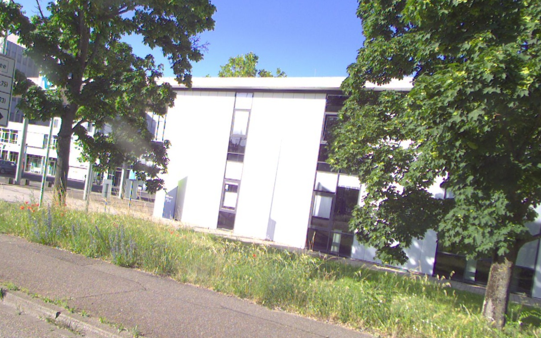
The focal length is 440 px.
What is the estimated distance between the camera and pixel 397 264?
29.5 feet

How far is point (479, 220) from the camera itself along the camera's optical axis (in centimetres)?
645

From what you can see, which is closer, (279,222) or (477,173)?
(477,173)

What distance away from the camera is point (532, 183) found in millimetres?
6958

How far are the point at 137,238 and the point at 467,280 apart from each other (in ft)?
51.0

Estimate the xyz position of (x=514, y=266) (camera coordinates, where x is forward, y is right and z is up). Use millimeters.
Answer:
(8286, 4385, -1718)

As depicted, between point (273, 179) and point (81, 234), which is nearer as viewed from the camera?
point (81, 234)

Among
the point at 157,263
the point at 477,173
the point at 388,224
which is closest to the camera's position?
the point at 477,173

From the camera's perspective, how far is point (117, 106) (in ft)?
57.1

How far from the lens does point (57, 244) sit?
28.0 ft

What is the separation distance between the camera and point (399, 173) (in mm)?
9085

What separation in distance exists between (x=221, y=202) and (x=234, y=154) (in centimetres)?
595

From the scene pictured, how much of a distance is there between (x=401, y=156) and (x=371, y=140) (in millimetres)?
1175

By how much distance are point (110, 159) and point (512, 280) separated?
14.3 metres

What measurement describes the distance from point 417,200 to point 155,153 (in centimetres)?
884

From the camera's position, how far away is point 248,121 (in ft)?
80.3

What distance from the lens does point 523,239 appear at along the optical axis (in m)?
7.65

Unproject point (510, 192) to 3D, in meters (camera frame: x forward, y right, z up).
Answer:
(6.83, 3.53, -0.36)

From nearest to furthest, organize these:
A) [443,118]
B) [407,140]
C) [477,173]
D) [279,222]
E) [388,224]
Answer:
[443,118], [477,173], [388,224], [407,140], [279,222]

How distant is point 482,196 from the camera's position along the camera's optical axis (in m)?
6.54

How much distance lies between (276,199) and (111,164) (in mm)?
10758

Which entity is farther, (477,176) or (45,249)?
(45,249)

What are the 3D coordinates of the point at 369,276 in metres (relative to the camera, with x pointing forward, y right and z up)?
(15.83, 3.51, -3.71)
